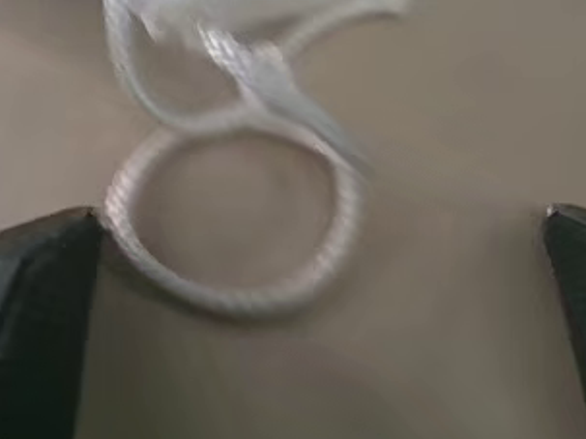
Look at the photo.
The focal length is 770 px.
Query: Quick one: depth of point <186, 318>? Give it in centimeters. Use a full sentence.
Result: Point <186, 318> lies at roughly 10.0 cm from the camera.
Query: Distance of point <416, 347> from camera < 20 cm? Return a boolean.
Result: True
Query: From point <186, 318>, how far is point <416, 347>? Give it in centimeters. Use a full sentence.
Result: Measured point to point, point <186, 318> and point <416, 347> are 3.0 cm apart.
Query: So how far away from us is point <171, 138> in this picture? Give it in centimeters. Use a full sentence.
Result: In camera coordinates, point <171, 138> has a depth of 10.6 cm.
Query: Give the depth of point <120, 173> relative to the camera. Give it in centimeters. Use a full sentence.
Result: From the lens, point <120, 173> is about 10.4 cm away.
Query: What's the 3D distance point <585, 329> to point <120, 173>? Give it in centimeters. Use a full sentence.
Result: From point <585, 329> to point <120, 173> it is 6.2 cm.
